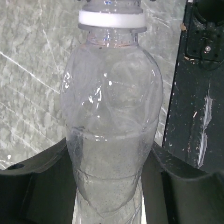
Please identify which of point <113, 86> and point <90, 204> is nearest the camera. point <113, 86>
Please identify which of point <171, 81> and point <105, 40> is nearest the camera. point <105, 40>
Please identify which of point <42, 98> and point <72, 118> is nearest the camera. point <72, 118>
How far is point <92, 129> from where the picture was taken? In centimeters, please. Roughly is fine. 8
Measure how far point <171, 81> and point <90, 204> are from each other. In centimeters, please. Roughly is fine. 28
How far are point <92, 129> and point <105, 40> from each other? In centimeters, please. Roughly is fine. 4
